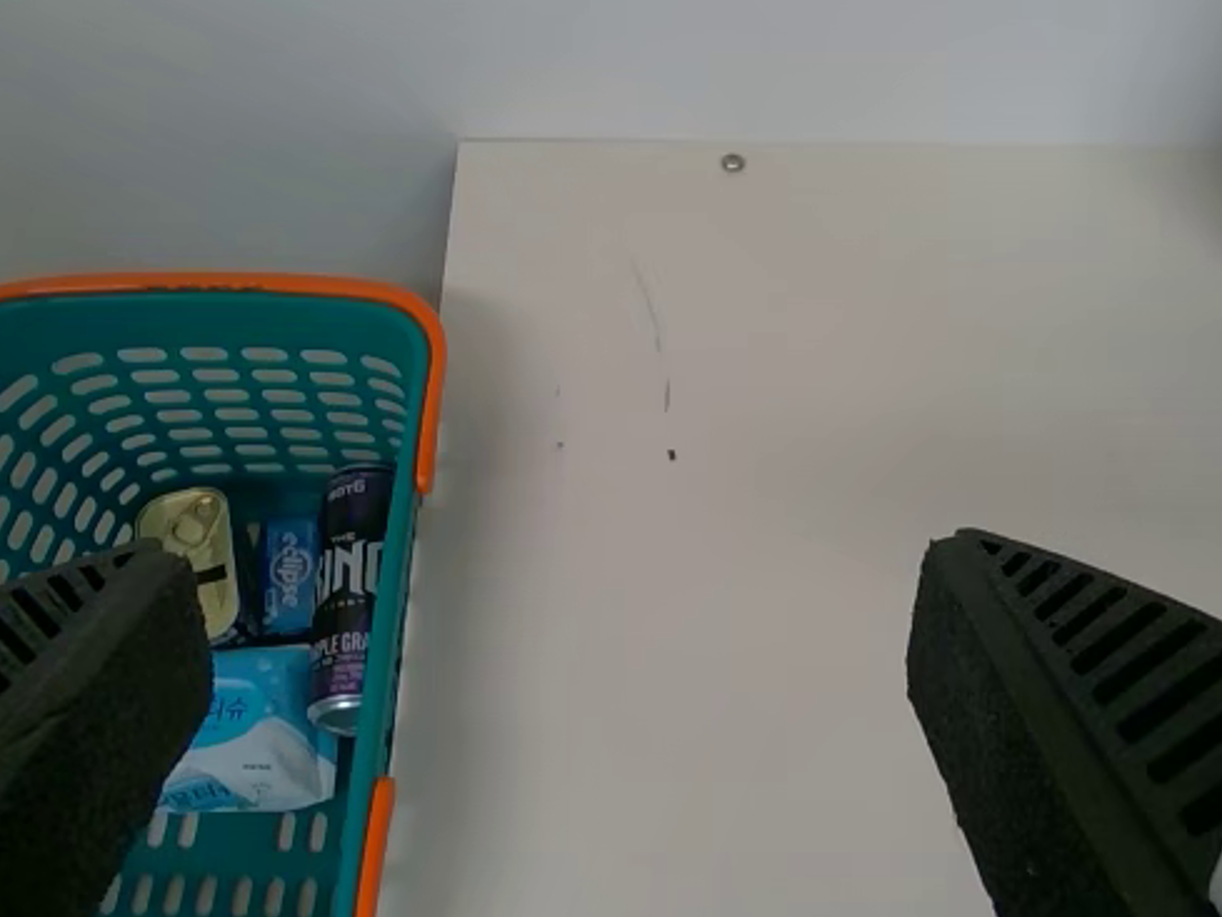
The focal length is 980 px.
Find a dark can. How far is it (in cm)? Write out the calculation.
Pixel: (358, 493)
Edge pixels: (324, 726), (361, 466)
Apparent size = sqrt((361 - 324)**2 + (726 - 466)**2) = 263 px
Actual size ~ 15.7 cm
Depth = focal length * actual size / apparent size = 980 * 15.7 / 263 = 58.5 cm
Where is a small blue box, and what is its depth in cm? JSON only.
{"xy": [286, 535], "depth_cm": 61.4}
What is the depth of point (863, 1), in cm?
52.0
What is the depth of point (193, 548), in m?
0.581
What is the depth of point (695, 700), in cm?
44.5
